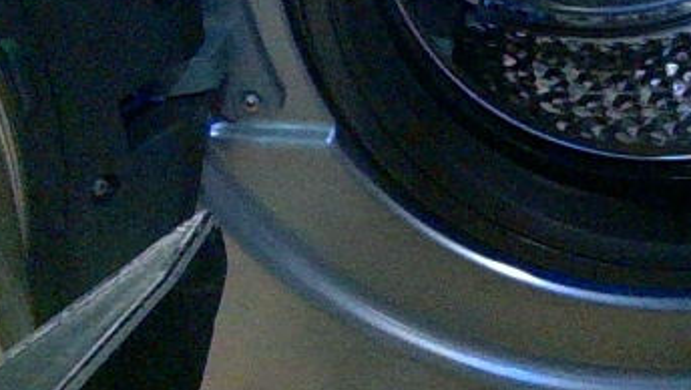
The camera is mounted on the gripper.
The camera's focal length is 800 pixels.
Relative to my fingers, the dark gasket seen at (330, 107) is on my left.
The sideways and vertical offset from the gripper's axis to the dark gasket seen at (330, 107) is 0.072 metres to the left and 0.118 metres down.
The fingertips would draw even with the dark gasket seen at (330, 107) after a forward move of 0.232 metres.
